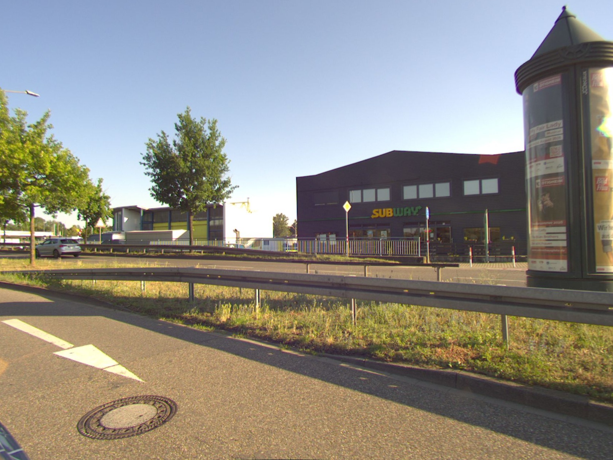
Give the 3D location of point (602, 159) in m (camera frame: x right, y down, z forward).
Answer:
(4.91, -1.15, 6.63)

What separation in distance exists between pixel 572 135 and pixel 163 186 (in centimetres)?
2382

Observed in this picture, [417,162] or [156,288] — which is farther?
[417,162]

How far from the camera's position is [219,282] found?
689 centimetres

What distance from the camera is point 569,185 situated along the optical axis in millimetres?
6811

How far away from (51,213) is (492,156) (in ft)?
91.8

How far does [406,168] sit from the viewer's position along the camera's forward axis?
3046 centimetres

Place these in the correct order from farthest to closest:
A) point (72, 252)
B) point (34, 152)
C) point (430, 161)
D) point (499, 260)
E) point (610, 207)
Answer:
1. point (430, 161)
2. point (72, 252)
3. point (499, 260)
4. point (34, 152)
5. point (610, 207)

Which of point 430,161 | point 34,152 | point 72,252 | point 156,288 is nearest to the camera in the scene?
point 156,288

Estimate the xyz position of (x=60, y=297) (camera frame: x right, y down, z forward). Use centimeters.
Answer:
(-621, 166, 934)

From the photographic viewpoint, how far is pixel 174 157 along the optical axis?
24684mm

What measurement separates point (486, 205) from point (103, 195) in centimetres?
3098

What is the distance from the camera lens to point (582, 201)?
6.59 meters

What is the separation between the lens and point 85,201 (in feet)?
63.0

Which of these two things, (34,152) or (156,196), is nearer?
(34,152)

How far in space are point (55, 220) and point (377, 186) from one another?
22617mm

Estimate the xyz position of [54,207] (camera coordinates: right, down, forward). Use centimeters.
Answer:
(-1128, -99, 1654)

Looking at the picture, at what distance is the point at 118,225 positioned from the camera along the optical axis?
49.7 metres

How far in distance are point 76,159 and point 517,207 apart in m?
27.5

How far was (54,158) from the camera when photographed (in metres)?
17.1

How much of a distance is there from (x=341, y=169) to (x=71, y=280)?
25.1m

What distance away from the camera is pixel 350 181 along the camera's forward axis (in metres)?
32.4

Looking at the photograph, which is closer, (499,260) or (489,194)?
(499,260)
